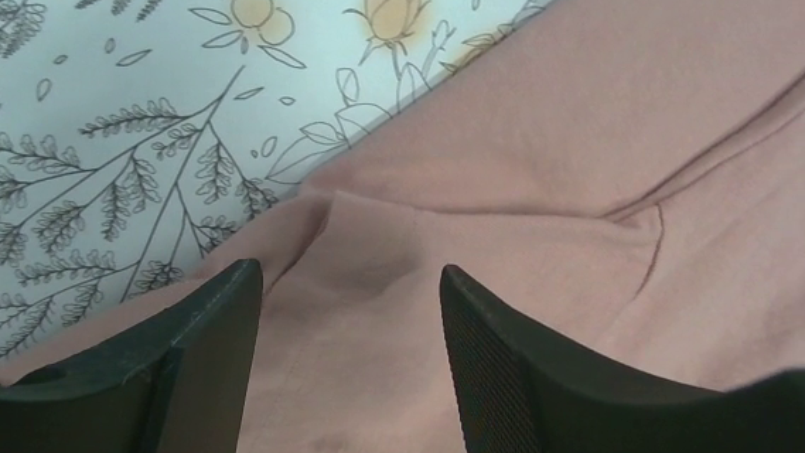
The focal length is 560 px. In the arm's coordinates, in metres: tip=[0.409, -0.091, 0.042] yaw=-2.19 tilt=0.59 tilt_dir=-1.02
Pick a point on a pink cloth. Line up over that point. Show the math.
Pink cloth: at (611, 170)
Going straight down, the gripper lands at: (331, 248)
Error right in the image ≈ 0.100 m
Error up in the image ≈ 0.017 m
Image right, in the arm's axes = (cos(yaw), sin(yaw)) = (cos(-2.19), sin(-2.19)) = (-0.580, -0.814)
Image up, in the arm's axes = (-sin(yaw), cos(yaw)) = (0.814, -0.580)
Move = error right * image right + error up * image up = 0.100 * (-0.580, -0.814) + 0.017 * (0.814, -0.580) = (-0.044, -0.091) m
Target = tip + move = (0.409, -0.091) + (-0.044, -0.091) = (0.365, -0.182) m
Distance to move = sqrt((-0.044)^2 + (-0.091)^2) = 0.101 m
Lined up already (within 0.02 m)? 0.101 >= 0.02, so no
